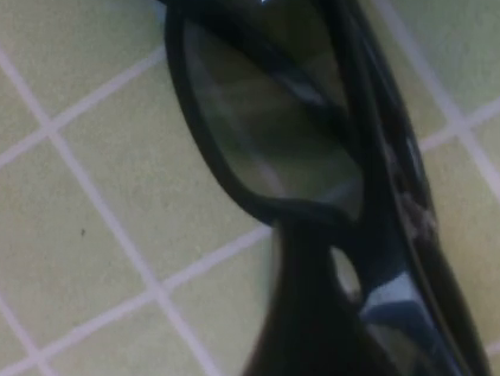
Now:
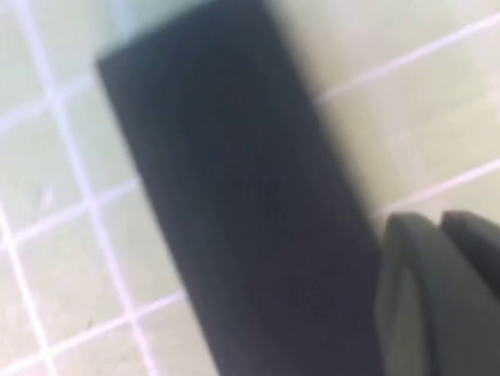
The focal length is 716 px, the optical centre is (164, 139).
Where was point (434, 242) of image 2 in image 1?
on the gripper
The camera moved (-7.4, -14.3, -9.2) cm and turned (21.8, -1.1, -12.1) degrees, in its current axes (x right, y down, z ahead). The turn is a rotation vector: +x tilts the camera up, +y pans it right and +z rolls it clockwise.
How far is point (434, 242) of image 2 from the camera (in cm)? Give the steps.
Match in image 1: it moves with the camera, so can't triangulate
Depth ~ 10.4 cm
